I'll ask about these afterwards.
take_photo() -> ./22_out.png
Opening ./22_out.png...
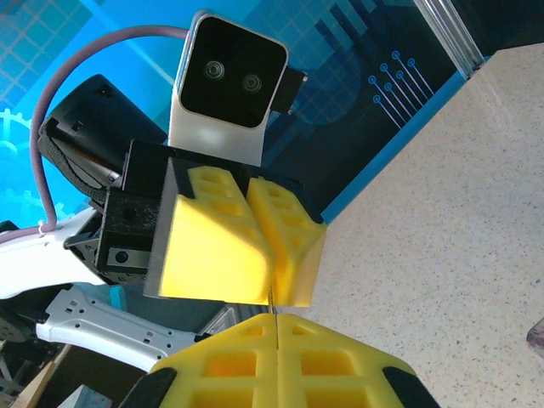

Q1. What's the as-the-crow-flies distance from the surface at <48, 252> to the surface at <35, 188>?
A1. 0.464 m

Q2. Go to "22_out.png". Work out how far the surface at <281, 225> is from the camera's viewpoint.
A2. 0.116 m

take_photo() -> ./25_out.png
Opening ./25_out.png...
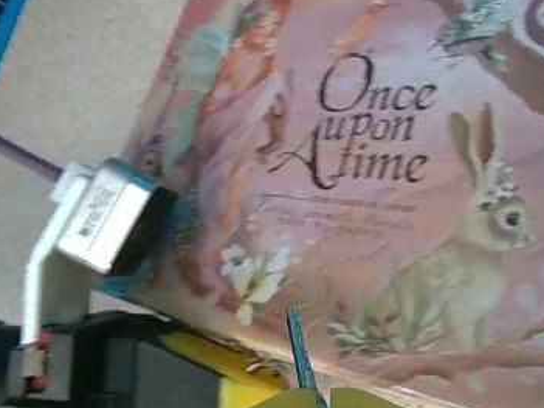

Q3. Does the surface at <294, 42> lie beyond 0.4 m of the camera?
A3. No

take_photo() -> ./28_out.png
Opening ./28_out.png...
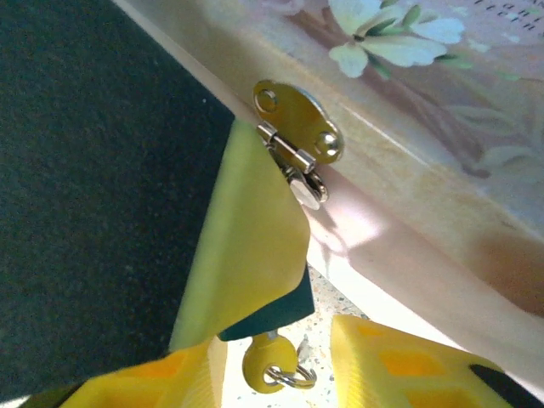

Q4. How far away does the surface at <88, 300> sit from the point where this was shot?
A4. 0.044 m

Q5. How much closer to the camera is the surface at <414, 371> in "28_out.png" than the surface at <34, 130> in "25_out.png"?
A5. 0.545 m

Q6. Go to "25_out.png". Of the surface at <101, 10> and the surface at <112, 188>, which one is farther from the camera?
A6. The surface at <101, 10>

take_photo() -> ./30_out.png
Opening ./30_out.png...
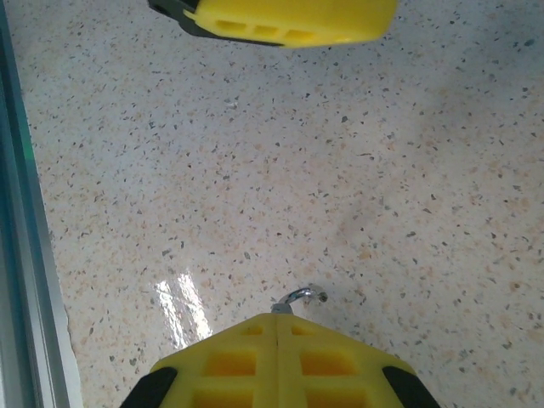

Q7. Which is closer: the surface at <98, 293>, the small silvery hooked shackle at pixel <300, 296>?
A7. The small silvery hooked shackle at pixel <300, 296>

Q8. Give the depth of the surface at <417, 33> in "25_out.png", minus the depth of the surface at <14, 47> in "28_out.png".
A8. 0.193 m

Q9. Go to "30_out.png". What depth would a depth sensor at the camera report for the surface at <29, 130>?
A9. 0.241 m

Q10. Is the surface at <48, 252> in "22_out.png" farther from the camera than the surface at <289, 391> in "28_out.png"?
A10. Yes

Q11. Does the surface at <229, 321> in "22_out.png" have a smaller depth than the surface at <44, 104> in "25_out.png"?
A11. No

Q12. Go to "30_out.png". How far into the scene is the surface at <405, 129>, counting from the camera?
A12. 0.177 m

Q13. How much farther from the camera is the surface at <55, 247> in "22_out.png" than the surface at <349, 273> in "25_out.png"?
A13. 0.075 m

